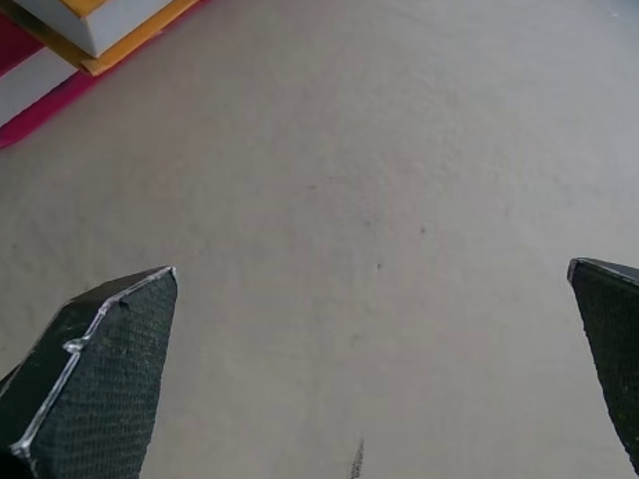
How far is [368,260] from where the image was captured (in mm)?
189

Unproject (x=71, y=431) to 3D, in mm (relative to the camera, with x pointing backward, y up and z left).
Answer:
(-64, -22, 29)

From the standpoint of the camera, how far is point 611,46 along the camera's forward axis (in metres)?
0.255

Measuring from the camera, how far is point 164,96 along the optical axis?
0.654 feet

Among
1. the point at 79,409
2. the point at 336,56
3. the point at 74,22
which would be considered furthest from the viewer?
the point at 336,56

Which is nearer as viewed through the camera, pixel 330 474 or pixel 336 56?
pixel 330 474

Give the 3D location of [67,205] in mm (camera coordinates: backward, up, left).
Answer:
(-175, 11, 81)

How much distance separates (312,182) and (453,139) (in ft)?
0.204

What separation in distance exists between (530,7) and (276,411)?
0.719 ft

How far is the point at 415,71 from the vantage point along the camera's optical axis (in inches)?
8.94

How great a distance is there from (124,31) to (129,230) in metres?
0.062

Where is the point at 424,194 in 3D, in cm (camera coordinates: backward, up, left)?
(-20.4, 1.7, -3.9)

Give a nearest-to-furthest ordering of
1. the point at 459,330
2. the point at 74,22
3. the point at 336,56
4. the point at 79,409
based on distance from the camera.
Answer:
1. the point at 79,409
2. the point at 74,22
3. the point at 459,330
4. the point at 336,56

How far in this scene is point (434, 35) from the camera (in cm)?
23.7

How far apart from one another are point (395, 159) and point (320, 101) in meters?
0.037

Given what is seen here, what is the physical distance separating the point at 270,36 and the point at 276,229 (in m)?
0.086

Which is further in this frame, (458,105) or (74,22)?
(458,105)

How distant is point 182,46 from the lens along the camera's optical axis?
0.688 feet

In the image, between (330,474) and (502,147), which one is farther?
(502,147)

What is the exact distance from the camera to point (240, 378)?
6.51 inches

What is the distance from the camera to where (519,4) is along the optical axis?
0.255 metres

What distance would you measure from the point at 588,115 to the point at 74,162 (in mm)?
207

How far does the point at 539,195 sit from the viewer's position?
0.212 meters
